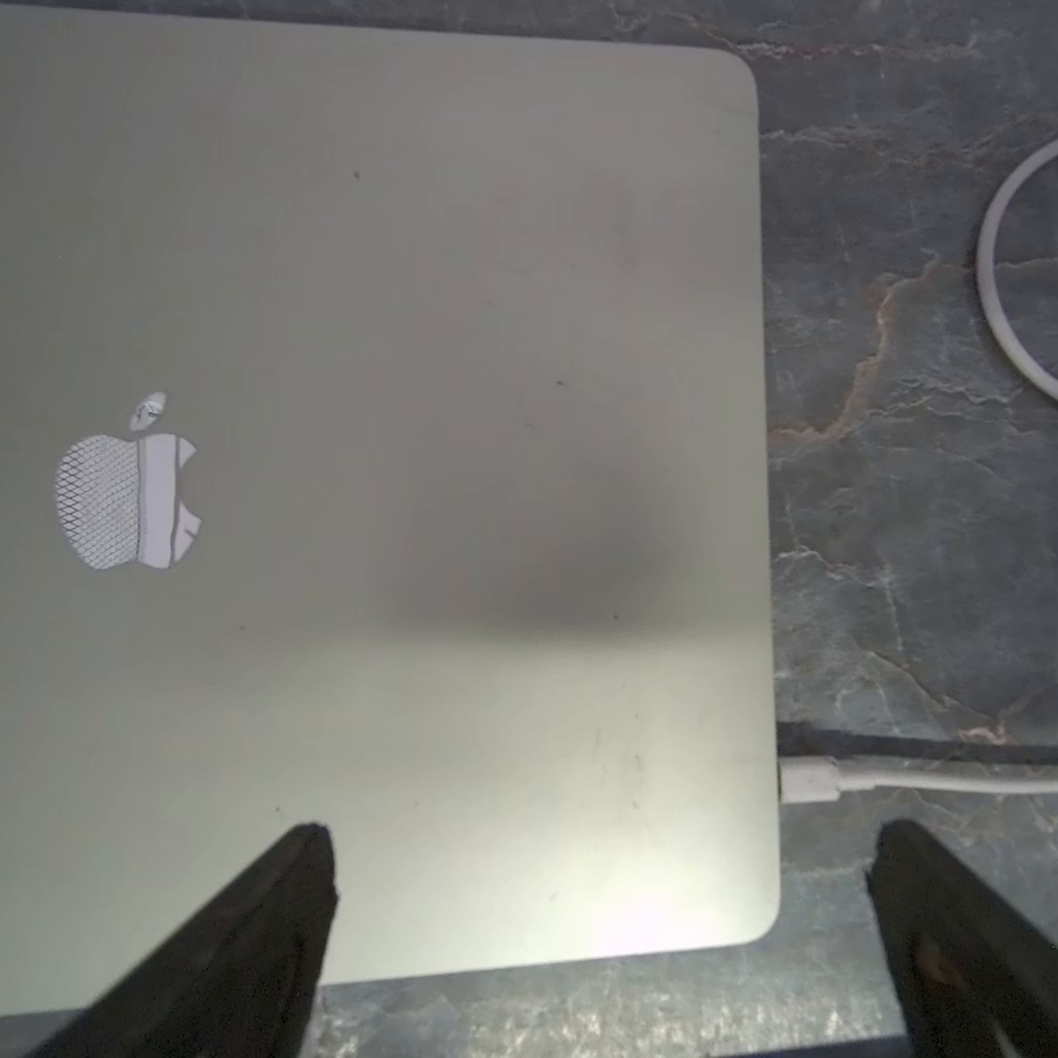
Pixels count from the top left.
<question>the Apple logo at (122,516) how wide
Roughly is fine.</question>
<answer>3 cm</answer>
